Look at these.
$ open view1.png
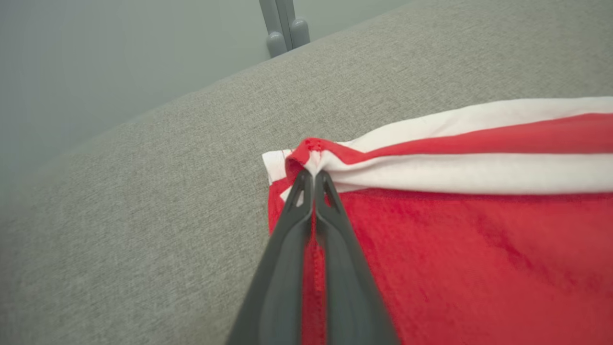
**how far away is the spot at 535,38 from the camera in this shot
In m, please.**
0.149

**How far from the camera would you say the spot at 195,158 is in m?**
0.125

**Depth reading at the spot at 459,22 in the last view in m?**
0.164

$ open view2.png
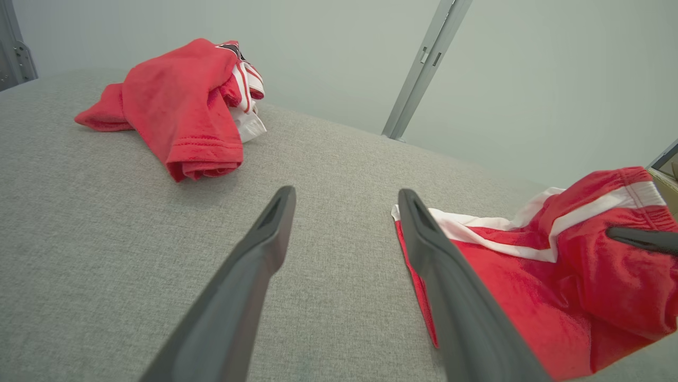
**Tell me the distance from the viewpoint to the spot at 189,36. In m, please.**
0.506

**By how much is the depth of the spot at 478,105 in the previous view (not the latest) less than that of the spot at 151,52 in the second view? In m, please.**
0.406

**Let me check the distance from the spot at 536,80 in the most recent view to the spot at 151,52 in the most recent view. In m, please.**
0.927

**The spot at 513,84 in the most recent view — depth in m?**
0.667

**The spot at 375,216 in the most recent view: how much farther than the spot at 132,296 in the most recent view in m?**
0.115

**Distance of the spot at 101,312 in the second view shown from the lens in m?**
0.139

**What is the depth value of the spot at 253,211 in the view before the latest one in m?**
0.108

